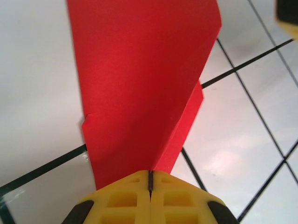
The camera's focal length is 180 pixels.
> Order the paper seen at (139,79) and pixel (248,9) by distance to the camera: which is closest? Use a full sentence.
In the comparison between the paper seen at (139,79) and pixel (248,9), the closer to the camera is the paper seen at (139,79).
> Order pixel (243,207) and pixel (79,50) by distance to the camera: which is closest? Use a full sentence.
In the comparison between pixel (243,207) and pixel (79,50), the closer to the camera is pixel (79,50).
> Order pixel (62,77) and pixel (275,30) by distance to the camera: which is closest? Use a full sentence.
In the comparison between pixel (62,77) and pixel (275,30), the closer to the camera is pixel (62,77).
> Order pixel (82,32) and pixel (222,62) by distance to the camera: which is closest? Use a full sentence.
In the comparison between pixel (82,32) and pixel (222,62), the closer to the camera is pixel (82,32).
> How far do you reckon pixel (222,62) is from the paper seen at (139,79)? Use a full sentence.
The real-world distance between pixel (222,62) and the paper seen at (139,79) is approximately 95 mm.
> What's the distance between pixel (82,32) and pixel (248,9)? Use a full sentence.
The direct distance between pixel (82,32) and pixel (248,9) works out to 211 mm.
